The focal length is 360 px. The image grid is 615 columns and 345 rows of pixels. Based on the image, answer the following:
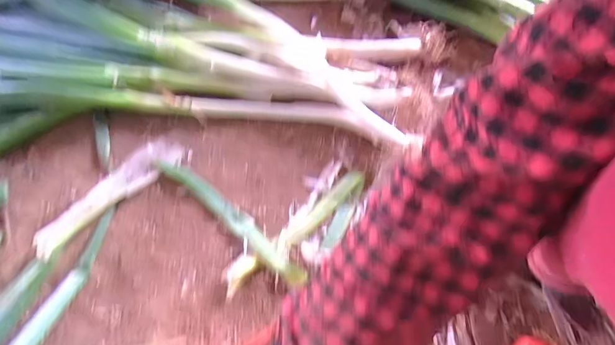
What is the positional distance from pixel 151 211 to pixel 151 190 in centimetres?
2.9

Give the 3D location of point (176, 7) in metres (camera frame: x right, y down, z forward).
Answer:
(-0.225, -0.285, 0.621)

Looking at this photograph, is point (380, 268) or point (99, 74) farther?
point (99, 74)

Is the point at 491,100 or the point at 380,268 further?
the point at 380,268

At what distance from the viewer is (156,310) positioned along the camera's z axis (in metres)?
0.422

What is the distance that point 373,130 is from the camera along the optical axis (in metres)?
0.511

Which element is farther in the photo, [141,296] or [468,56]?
[468,56]

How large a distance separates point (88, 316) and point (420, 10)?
0.667m

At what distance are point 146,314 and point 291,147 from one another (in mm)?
281

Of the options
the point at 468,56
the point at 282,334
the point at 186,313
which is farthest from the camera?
the point at 468,56

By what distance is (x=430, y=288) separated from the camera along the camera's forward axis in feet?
0.738

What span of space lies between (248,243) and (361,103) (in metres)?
0.254

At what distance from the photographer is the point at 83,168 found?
19.78 inches

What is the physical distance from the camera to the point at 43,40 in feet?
1.825

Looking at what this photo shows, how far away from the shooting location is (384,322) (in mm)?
224

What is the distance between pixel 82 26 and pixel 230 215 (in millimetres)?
386

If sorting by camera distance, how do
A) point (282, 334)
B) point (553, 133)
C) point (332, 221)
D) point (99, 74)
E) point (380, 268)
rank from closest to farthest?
1. point (553, 133)
2. point (380, 268)
3. point (282, 334)
4. point (332, 221)
5. point (99, 74)

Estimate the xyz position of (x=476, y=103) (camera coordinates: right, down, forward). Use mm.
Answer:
(85, -35, 181)

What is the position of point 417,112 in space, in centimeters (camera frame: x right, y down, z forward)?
(15.4, -8.5, 50.8)

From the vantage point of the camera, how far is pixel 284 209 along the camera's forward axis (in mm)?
487

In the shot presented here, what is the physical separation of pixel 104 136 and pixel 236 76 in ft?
0.685

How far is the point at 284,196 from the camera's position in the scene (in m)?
0.497

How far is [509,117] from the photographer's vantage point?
16.8 cm
